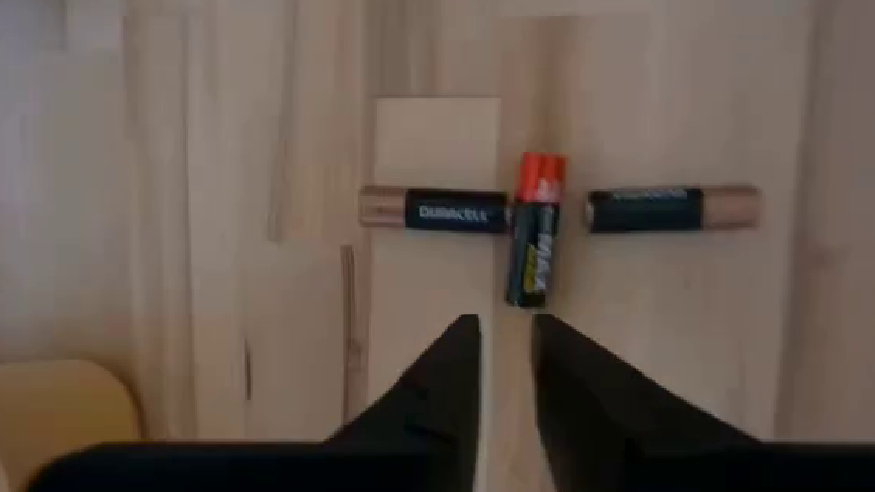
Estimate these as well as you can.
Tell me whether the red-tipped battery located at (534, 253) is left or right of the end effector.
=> In the photo, the red-tipped battery located at (534, 253) is found to the right of the gripper.
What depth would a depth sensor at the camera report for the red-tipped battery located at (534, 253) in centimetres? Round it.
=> The red-tipped battery located at (534, 253) lies at roughly 15 cm from the camera.
